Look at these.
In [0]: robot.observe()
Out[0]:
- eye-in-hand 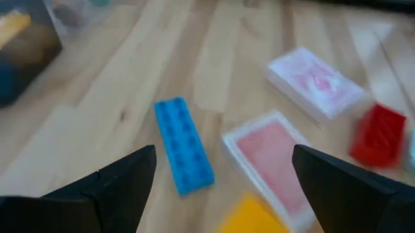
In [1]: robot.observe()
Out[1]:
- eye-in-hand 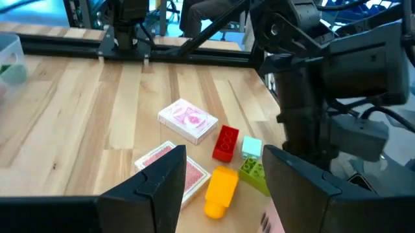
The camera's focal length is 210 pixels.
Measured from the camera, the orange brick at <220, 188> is 26.0 cm away.
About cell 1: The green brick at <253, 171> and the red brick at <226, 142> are 6.4 cm apart.
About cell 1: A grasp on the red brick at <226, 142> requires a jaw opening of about 3.2 cm.
